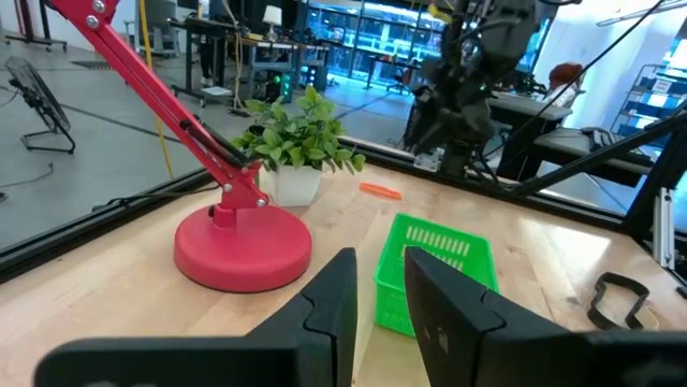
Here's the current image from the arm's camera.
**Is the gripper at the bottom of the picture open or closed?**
It is open.

**Range to the bin seen at (x=395, y=288)? Use inches. Tell me briefly.**
Somewhere near 11.6 inches.

**Please report the distance between the lens and the spot at (x=633, y=184). Use inches. Tell me briefly.**
39.1 inches, roughly.

**What distance is there between the bin seen at (x=395, y=288) and the spot at (x=436, y=290)? Use inches. Answer in a sentence.**
That's roughly 8.8 inches.

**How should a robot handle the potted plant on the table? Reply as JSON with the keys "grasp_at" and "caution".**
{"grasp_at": "the sides of the white pot", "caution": "keep it upright and avoid crushing or pulling the leaves"}

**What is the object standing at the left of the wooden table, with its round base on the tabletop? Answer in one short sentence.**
It is a red desk lamp with an adjustable arm.

